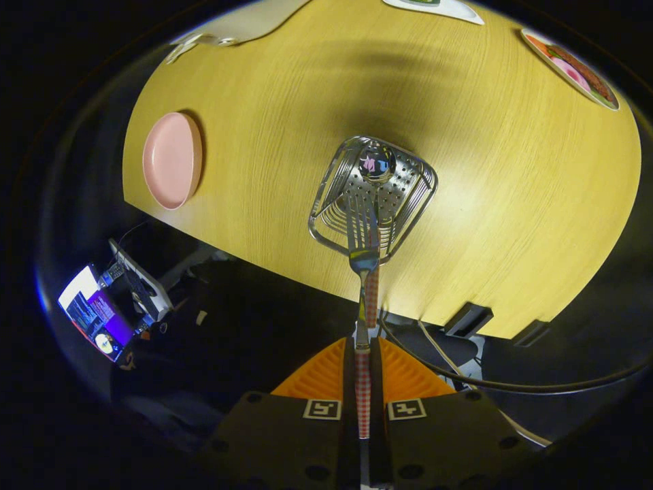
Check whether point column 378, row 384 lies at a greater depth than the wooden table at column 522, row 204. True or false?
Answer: False.
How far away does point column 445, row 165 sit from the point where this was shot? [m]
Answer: 0.199m from the camera.
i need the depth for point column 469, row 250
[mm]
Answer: Around 236mm.
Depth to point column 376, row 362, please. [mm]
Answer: Roughly 101mm from the viewpoint.
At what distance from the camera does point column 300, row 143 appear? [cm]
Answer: 24.2cm or so.
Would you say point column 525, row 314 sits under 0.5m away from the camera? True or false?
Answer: True.
